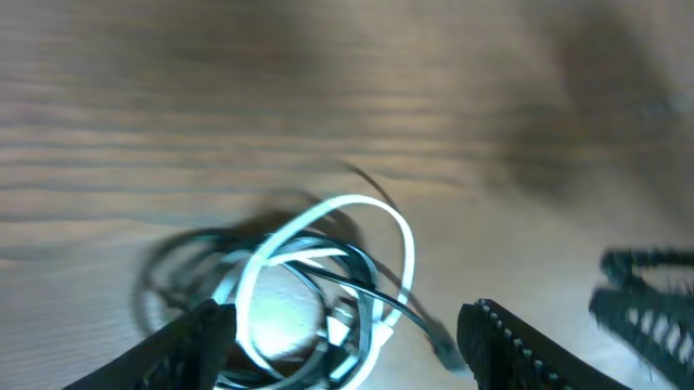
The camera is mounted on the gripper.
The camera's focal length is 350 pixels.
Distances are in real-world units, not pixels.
Input: Compute the norm of the vector from the spot at <108, 147> to the spot at <371, 73>. Answer in a sentence.
Output: They're about 165 mm apart.
Input: Measure how far the spot at <462, 238> and the spot at <410, 278> are from each other. Tell me briefly.
Output: Around 51 mm.
Input: How far away from the viewer does the spot at <462, 238> sit? Tell me briefly.
Output: Looks like 267 mm.
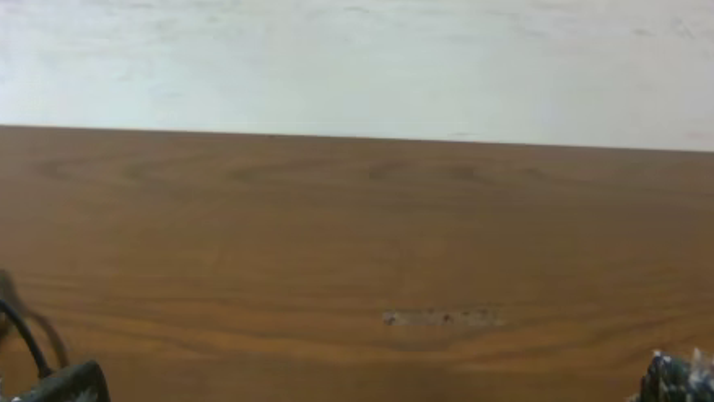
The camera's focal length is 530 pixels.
Input: Compute the norm of the vector from the spot at <531, 393> to the spot at <87, 305>. Answer in a sentence.
Output: They're about 297 mm apart.
Input: Measure how far the spot at <83, 30> and the spot at <410, 323> are from each other. Tell me briefly.
Output: Around 472 mm.
Input: How far away from the viewer does the spot at <531, 393> sit? Tell me briefly.
Output: Looks like 302 mm.
